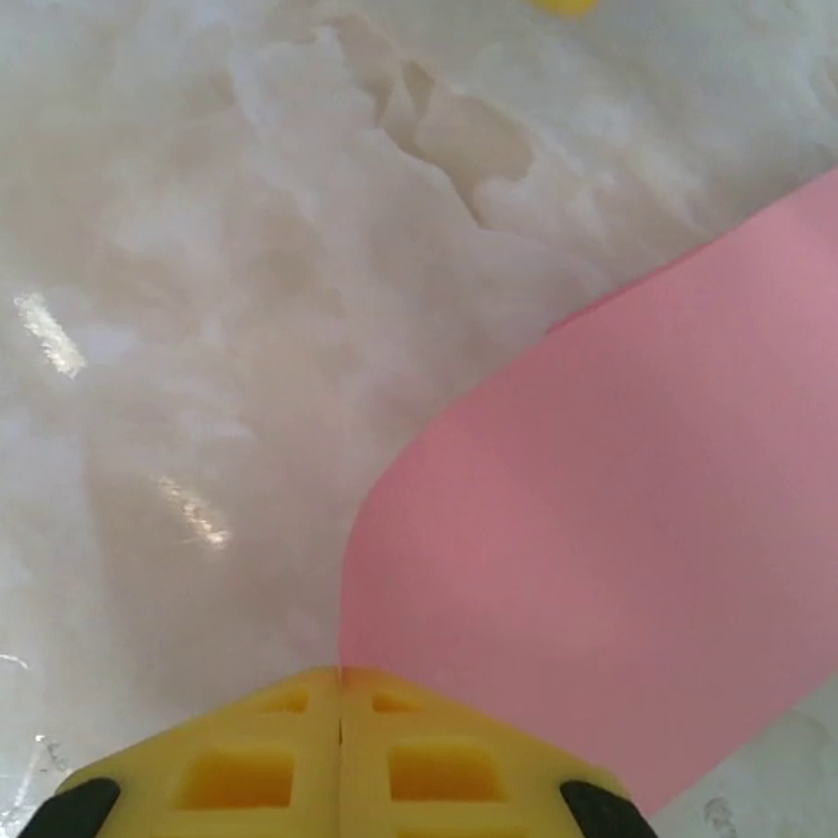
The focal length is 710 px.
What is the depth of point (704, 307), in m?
0.17
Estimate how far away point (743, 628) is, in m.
0.15
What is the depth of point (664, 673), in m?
0.15
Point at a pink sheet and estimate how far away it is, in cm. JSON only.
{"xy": [639, 542], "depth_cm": 15.2}
